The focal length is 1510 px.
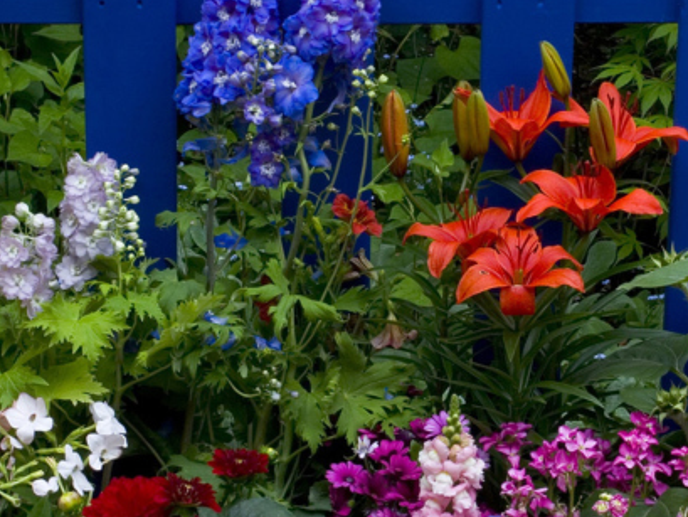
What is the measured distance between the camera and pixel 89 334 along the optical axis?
2416 mm

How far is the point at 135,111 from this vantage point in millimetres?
2931

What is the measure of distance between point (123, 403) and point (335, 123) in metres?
0.68

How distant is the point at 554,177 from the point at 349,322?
50cm

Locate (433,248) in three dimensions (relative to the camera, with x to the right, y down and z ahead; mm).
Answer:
(157, -17, 2669)

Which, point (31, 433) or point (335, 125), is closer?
point (31, 433)

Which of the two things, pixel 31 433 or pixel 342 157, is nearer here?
pixel 31 433

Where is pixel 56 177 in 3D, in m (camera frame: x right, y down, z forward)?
(-0.62, -0.17, 3.27)

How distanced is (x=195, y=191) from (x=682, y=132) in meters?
0.91

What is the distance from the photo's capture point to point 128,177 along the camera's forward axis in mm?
2621

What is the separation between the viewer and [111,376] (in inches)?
105

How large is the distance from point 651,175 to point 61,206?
6.32 ft

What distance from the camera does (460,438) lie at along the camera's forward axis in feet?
7.95

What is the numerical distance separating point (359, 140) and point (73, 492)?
990 millimetres

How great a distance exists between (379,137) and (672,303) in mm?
682

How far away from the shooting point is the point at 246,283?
283 cm

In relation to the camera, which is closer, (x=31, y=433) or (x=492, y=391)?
(x=31, y=433)

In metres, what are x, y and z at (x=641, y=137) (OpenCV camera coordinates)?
(0.55, -0.22, 2.79)

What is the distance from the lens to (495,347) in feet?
9.41

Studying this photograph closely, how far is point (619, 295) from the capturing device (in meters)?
2.82

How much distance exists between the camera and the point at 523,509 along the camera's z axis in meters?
2.50
